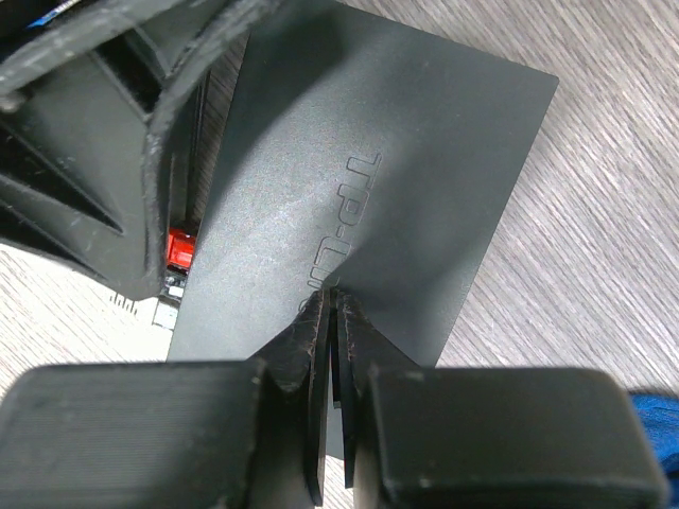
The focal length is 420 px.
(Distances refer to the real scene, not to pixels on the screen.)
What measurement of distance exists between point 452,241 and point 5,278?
20.2 centimetres

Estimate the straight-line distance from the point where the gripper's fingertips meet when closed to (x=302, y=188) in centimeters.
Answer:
4.2

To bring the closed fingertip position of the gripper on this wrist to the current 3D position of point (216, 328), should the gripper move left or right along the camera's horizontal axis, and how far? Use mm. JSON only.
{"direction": "left", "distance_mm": 45}

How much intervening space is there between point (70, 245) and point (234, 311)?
0.190ft

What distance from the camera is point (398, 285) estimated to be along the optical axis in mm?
148

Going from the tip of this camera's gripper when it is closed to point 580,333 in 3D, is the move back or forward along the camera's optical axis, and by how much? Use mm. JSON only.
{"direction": "forward", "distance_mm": 22}

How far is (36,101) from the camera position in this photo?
0.091 metres

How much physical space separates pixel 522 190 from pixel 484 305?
49 millimetres

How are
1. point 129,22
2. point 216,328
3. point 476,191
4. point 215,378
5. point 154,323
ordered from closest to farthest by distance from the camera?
point 215,378, point 129,22, point 476,191, point 216,328, point 154,323

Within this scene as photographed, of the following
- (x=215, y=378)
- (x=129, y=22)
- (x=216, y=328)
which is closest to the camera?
(x=215, y=378)

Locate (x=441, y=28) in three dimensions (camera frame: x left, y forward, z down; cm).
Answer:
(-3.7, 15.1, -8.3)

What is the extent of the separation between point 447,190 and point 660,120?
8.7 cm

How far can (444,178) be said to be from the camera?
13.8 centimetres

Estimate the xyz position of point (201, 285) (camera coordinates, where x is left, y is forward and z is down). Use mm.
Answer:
(53, 156, 12)

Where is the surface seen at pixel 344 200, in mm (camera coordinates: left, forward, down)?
(-1, 143, -18)

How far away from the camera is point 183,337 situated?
0.161 metres

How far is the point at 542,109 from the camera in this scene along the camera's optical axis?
0.425 feet

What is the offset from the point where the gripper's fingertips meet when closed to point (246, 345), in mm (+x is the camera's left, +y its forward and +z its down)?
(33, 10, 17)

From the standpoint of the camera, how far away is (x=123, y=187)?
0.109 meters

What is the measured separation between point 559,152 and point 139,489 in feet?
0.557

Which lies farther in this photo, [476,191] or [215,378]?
[476,191]

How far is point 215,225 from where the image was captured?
151 mm

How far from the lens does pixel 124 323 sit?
192mm

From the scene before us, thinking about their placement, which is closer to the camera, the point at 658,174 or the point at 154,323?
the point at 658,174

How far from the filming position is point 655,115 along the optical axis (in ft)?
0.493

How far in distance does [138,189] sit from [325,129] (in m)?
0.062

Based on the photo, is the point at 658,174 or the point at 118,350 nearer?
the point at 658,174
